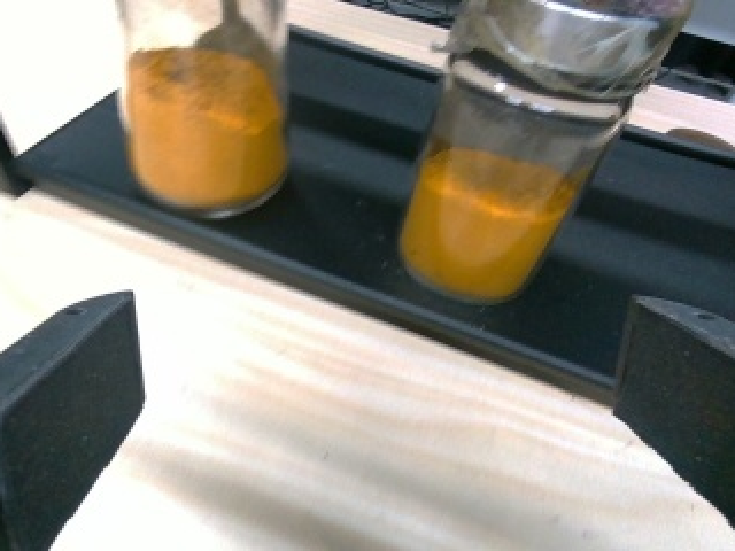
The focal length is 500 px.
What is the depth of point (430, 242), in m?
0.183
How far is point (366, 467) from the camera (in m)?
0.158
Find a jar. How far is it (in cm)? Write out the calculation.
Position in the image: (203, 95)
Opposite edges: (122, 109), (285, 106)
Apparent size = √((285 - 122)² + (109 - 106)²) = 163 px
Physical size ≈ 5.9 cm
Distance from the camera = focal length · physical size / apparent size = 500 · 5.9 / 163 = 18.1 cm
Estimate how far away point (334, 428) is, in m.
0.165
